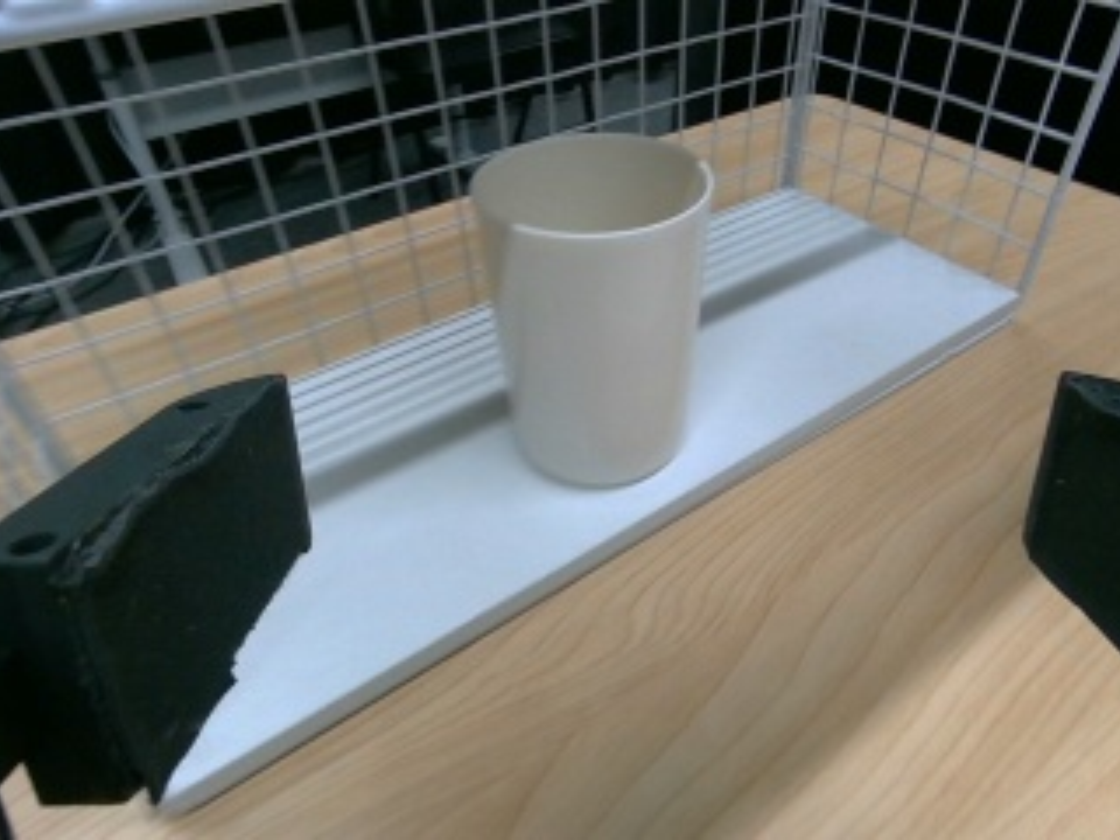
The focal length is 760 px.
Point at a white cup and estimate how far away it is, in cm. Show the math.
Position in the image: (589, 201)
Edges: (591, 134), (591, 484)
Size in pixels = 484 − 134 = 350 px
True size ≈ 11.9 cm
Distance from the camera = focal length × true size / size in pixels = 760 × 11.9 / 350 = 25.8 cm
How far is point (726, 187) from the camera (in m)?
0.495
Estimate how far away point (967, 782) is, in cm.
21.1
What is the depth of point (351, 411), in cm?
30.8
